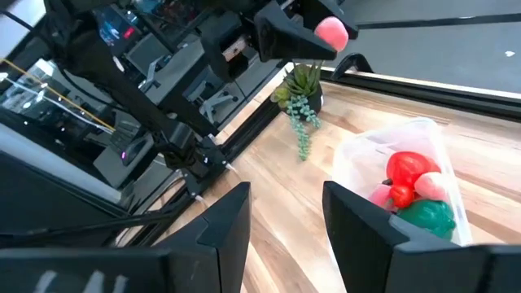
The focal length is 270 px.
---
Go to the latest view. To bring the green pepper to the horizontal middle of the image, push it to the left.
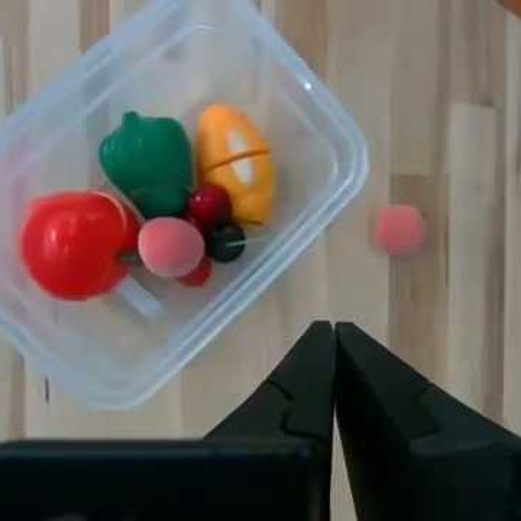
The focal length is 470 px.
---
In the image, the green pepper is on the left.
